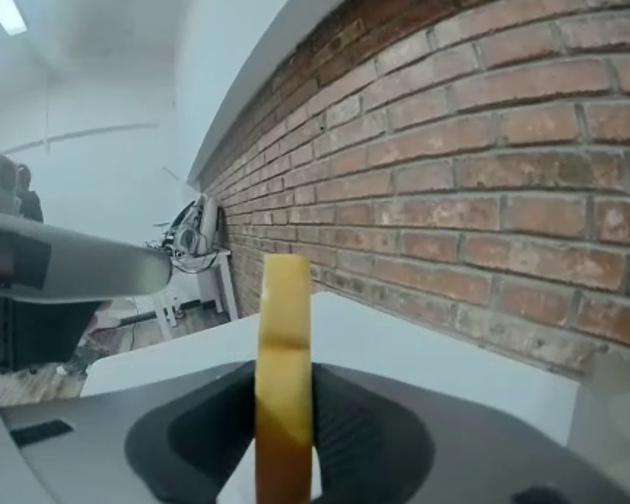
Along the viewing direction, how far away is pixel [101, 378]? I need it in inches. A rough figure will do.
10 inches

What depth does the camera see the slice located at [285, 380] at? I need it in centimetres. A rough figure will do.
8 centimetres

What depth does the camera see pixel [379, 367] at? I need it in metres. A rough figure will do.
0.31 metres

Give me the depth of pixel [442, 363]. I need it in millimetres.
293 millimetres

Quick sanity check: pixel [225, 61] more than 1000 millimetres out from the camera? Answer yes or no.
No

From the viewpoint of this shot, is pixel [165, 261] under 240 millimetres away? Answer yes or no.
Yes

